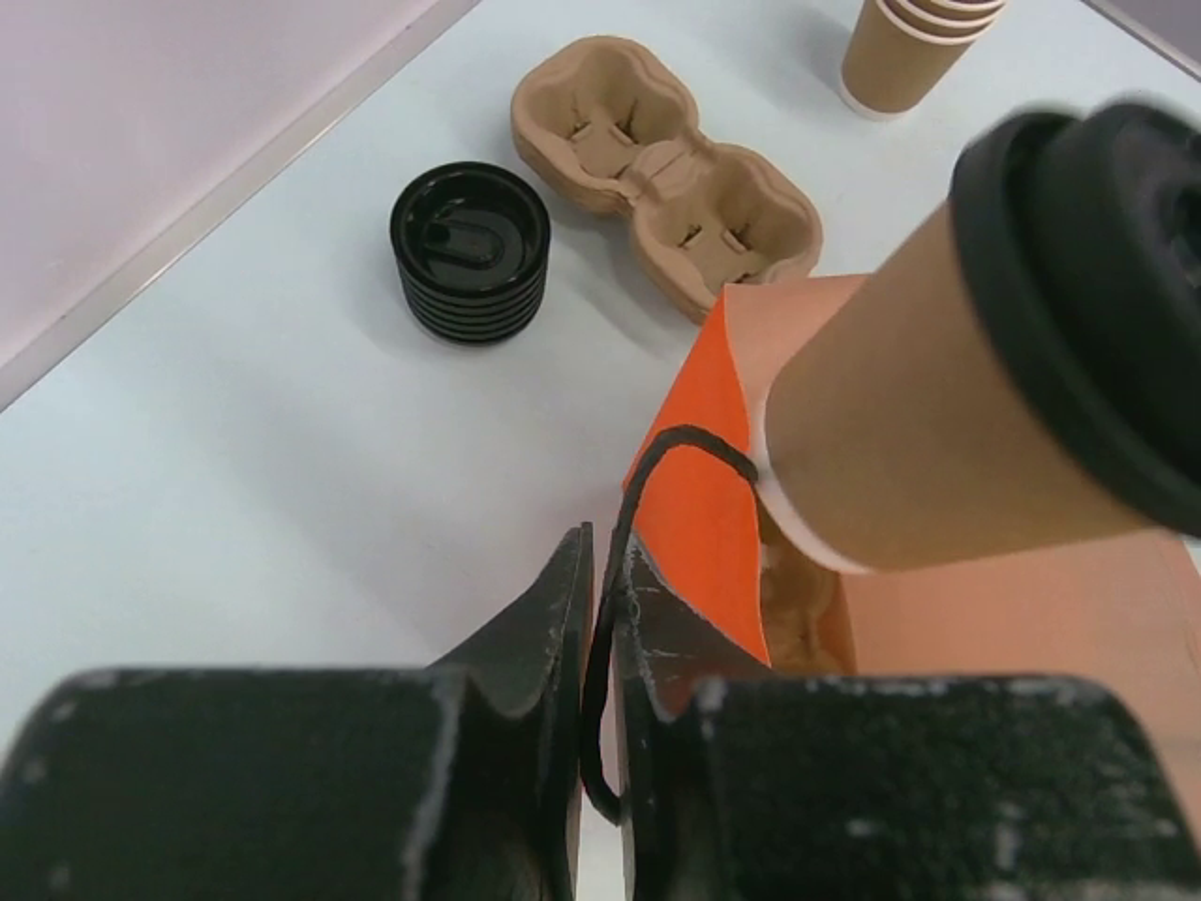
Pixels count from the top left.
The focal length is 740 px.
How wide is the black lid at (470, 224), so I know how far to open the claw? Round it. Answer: 8 cm.
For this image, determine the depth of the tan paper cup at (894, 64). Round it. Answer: 49 cm.
